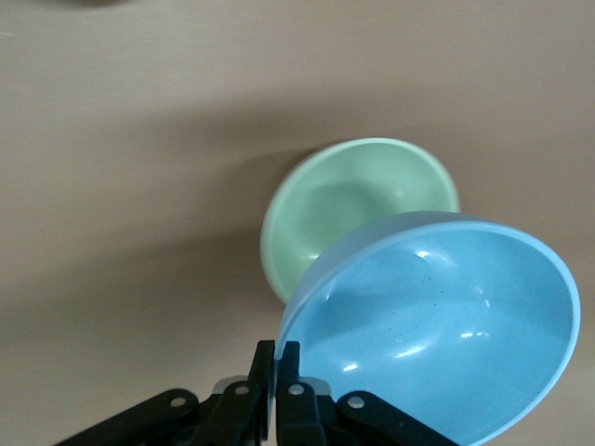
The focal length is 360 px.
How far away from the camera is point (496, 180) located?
0.311 meters

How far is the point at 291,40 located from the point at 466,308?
0.193 m

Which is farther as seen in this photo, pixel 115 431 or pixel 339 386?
pixel 339 386

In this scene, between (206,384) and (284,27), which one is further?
(206,384)

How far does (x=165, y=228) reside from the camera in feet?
0.858

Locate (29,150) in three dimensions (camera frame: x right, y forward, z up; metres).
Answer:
(-0.170, 0.224, 0.048)

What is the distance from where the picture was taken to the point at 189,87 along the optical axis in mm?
232

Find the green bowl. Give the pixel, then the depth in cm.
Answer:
(344,200), 27.1 cm

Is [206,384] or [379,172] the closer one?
[379,172]

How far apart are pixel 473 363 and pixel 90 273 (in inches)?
10.04

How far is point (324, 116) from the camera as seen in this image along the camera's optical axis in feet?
0.845

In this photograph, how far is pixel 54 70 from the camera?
212 millimetres

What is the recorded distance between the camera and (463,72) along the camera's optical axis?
0.880 ft

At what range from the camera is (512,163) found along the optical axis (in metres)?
0.308

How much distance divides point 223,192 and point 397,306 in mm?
148

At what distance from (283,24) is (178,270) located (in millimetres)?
189

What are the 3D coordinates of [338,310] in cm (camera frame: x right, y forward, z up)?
(1.8, 17.2, -4.0)

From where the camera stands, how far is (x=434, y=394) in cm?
17.4
